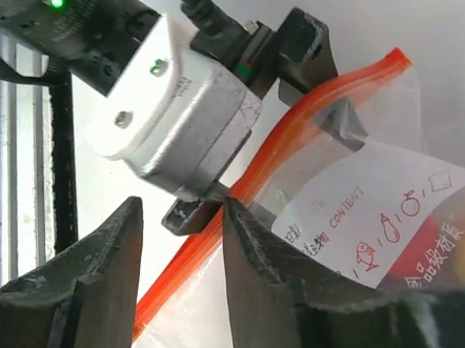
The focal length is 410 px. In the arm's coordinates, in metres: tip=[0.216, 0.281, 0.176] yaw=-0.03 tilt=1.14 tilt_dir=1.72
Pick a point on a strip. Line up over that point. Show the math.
Strip: at (267, 169)
Going straight down, the gripper lands at: (206, 211)
Gap right in the image ≈ 0.023 m
Gap up in the image ≈ 0.021 m
Image right, in the arm's axes = (cos(yaw), sin(yaw)) = (cos(-0.03), sin(-0.03)) = (1.000, -0.030)
Image up, in the arm's axes = (-sin(yaw), cos(yaw)) = (0.030, 1.000)
Move = gap right · image right + gap up · image up = 0.023 · (1.000, -0.030) + 0.021 · (0.030, 1.000) = (0.024, 0.020) m
Goal = tip + move = (0.216, 0.281) + (0.024, 0.020) = (0.240, 0.301) m
Distance to move = √(0.024² + 0.020²) = 0.031 m
Already lined up (within 0.02 m)? 0.031 ≥ 0.02, so no
